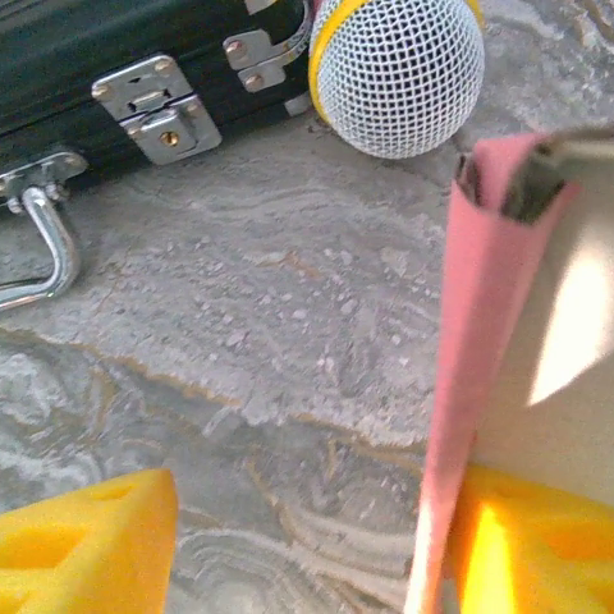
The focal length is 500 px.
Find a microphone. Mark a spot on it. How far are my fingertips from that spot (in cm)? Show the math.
Where the fingertips would meet: at (306, 496), depth ~ 9.3 cm
Microphone: at (398, 58), depth ~ 13.0 cm
Forward = object depth - fingertip depth = 13.0 - 9.3 = 3.7 cm
Right of the fingertips ~ 2.5 cm
Down from the fingertips ~ -10.0 cm
Straight-line distance = sqrt(forward**2 + right**2 + down**2) = sqrt(3.7**2 + 2.5**2 + (-10.0)**2) = 11.0 cm
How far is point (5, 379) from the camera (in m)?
0.183
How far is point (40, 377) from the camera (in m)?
0.179
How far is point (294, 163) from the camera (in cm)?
18.1
